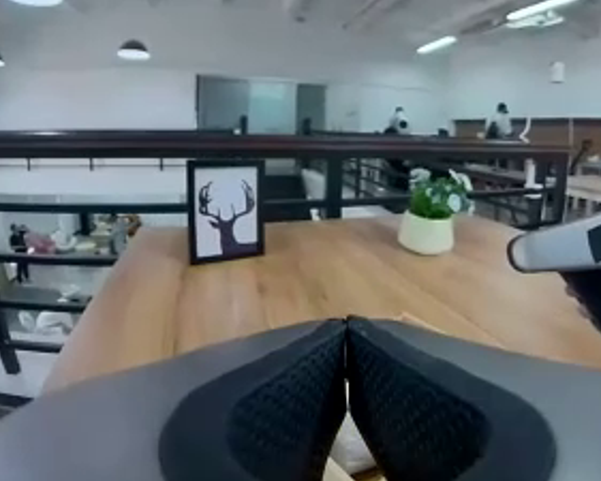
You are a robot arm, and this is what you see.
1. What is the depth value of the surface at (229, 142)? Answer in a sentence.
The estimated depth of the surface at (229, 142) from the camera is 0.946 m.
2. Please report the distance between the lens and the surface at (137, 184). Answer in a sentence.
The distance from the camera to the surface at (137, 184) is 5.614 m.
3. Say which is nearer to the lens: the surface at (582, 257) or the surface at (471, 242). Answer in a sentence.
Checking the surface at (582, 257) against the surface at (471, 242), the one with less depth is the surface at (582, 257).
